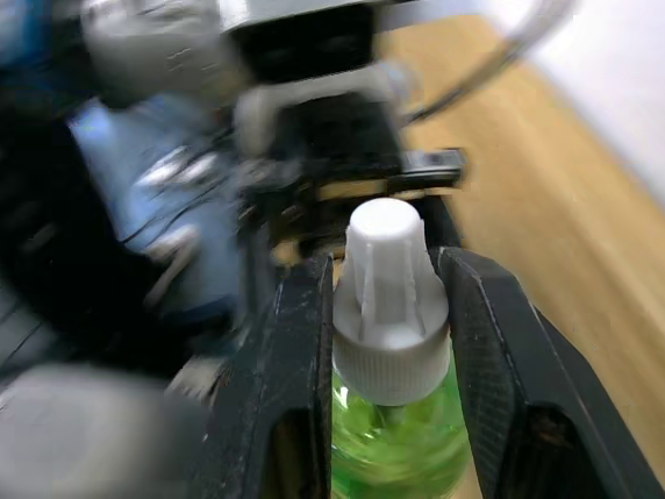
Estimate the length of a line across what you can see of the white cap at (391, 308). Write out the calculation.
True size ≈ 4.3 cm
Endpoints: (391, 199), (391, 405)
Size in the image = 405 − 199 = 206 px
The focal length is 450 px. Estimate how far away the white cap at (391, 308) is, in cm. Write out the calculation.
Depth = focal length × true size / size in the image = 450 × 4.3 / 206 = 9.4 cm
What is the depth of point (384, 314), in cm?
8.8
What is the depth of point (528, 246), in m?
0.307
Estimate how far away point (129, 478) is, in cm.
30.1
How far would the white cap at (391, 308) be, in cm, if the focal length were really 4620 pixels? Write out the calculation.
Depth = focal length × true size / size in the image = 4620 × 4.3 / 206 = 96.4 cm
